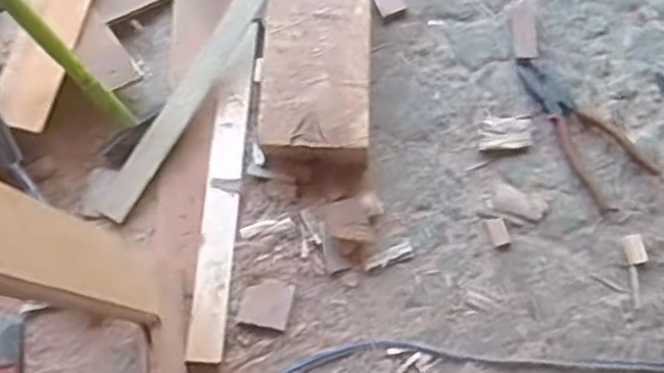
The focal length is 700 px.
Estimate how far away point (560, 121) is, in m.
0.80
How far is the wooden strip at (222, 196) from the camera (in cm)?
77.4
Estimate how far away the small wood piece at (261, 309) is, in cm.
75.2
